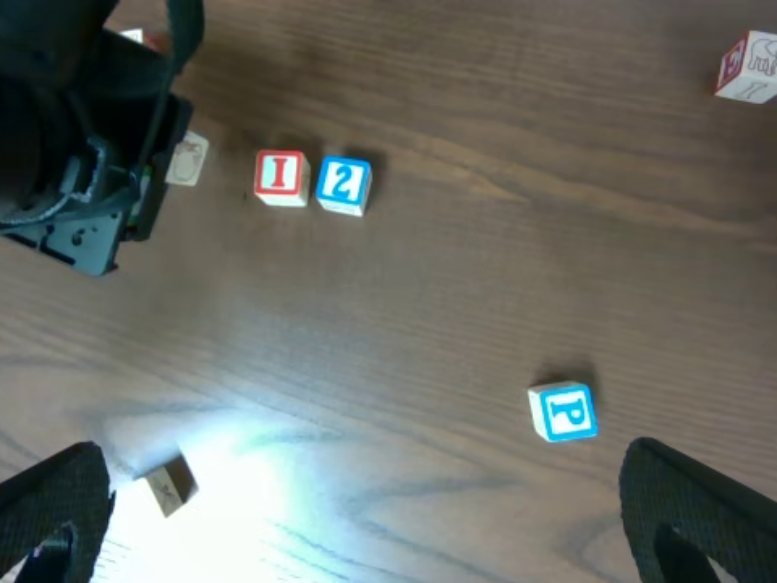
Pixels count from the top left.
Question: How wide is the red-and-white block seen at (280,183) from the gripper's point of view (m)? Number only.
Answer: 0.036

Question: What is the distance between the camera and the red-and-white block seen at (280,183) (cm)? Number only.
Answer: 34.0

